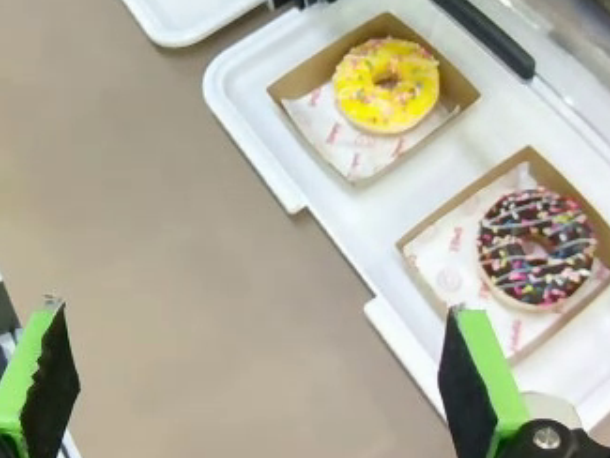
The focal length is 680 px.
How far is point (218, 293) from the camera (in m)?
0.553
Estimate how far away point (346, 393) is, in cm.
48.6
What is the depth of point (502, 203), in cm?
49.8
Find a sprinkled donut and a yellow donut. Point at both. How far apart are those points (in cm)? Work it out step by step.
Sprinkled donut: pixel (535, 241), depth ~ 46.9 cm
Yellow donut: pixel (385, 81), depth ~ 58.4 cm
Offset across the image ~ 15.5 cm
Depth offset = 58.4 - 46.9 = 11.5 cm
Distance = sqrt(offset across the image**2 + depth offset**2) = sqrt(15.5**2 + 11.5**2) = 19.3 cm
